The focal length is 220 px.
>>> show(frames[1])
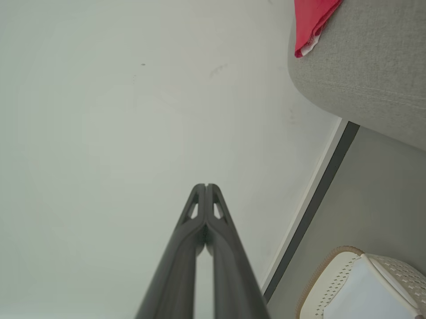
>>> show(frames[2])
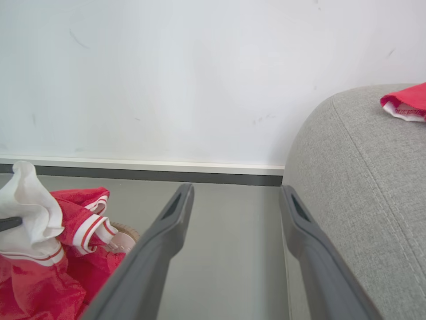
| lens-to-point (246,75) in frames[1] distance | 54.1 cm |
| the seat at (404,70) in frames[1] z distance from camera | 17.9 cm |
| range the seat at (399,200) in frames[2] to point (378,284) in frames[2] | 6.2 cm |
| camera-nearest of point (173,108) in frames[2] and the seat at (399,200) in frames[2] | the seat at (399,200) in frames[2] |
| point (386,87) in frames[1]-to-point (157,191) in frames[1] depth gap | 42.9 cm |
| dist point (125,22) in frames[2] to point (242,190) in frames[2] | 44.7 cm |
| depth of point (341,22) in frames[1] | 24.4 cm |
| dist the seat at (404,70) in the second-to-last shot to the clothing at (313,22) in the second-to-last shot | 13.4 cm |
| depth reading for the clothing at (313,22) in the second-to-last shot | 26.9 cm |
